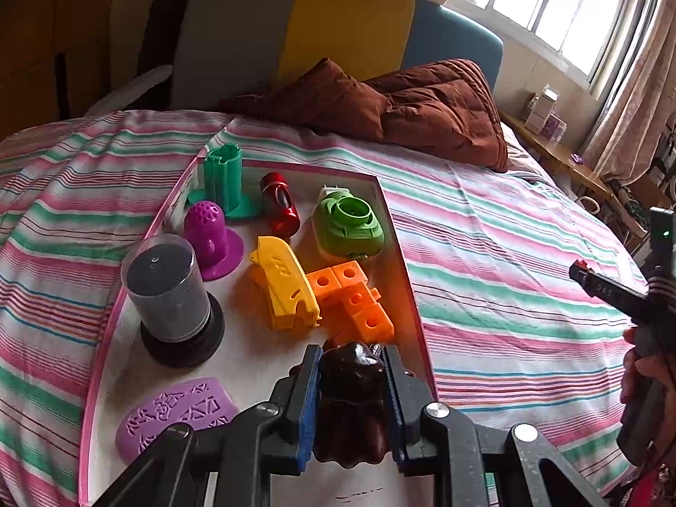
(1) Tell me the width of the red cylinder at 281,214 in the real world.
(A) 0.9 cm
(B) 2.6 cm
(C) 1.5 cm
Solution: B
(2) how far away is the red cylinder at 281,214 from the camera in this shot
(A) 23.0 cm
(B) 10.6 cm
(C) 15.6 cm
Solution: A
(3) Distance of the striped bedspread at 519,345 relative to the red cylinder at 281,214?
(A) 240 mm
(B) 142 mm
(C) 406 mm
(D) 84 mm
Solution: A
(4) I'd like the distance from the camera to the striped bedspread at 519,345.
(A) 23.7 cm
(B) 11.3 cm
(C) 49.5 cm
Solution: A
